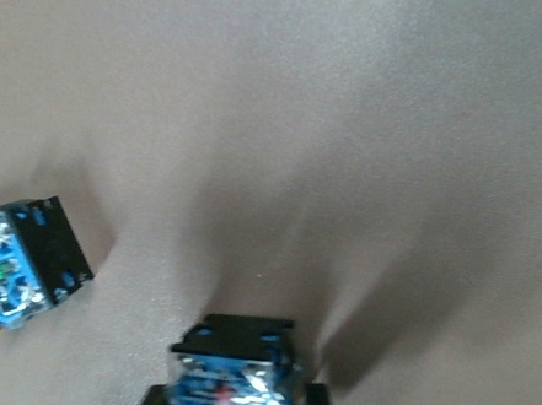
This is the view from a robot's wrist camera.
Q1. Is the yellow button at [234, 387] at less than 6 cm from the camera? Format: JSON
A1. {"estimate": false}

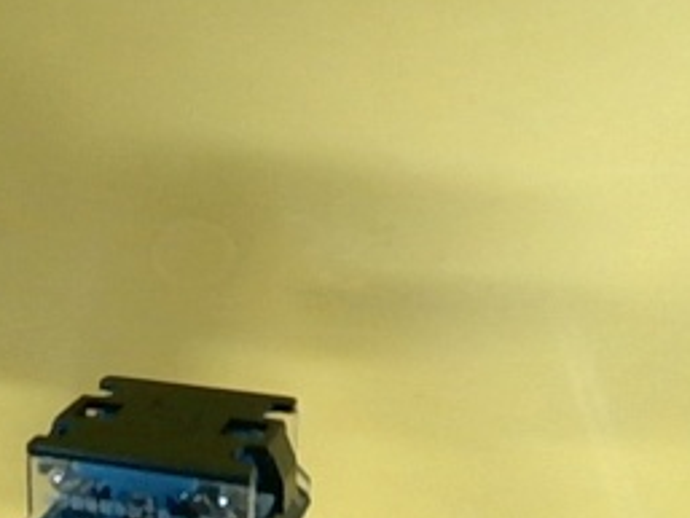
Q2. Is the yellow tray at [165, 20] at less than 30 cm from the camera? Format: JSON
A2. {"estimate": true}

